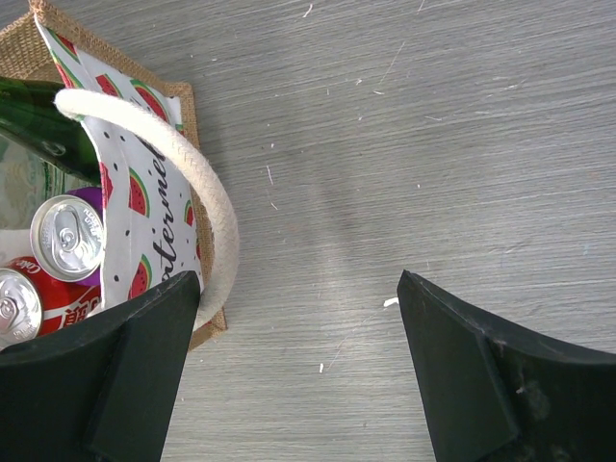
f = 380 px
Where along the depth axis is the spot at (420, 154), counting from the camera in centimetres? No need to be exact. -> 30
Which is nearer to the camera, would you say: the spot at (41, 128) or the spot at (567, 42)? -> spot at (41, 128)
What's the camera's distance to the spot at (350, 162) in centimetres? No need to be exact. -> 31
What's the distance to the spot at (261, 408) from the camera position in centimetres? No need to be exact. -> 34
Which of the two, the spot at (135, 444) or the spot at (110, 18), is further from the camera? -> spot at (110, 18)
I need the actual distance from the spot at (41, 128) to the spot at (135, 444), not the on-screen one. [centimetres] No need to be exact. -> 18
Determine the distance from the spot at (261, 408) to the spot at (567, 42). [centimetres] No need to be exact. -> 38
